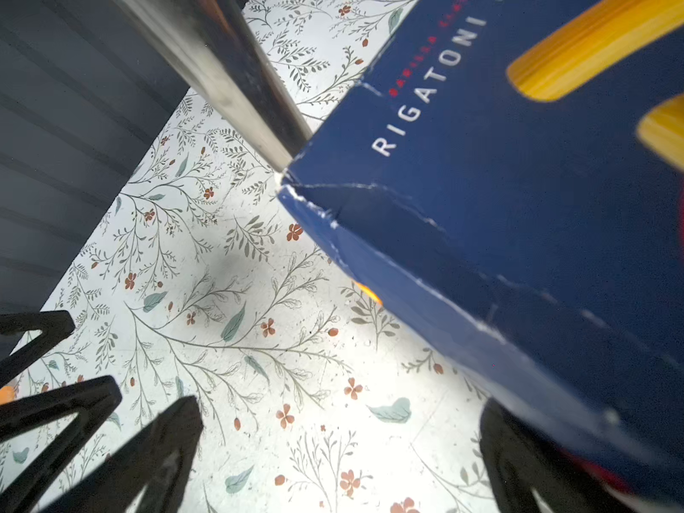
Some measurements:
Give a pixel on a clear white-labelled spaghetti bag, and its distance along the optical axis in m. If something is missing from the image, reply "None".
None
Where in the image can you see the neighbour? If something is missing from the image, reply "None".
None
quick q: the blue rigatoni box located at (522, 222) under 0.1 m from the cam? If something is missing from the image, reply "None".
yes
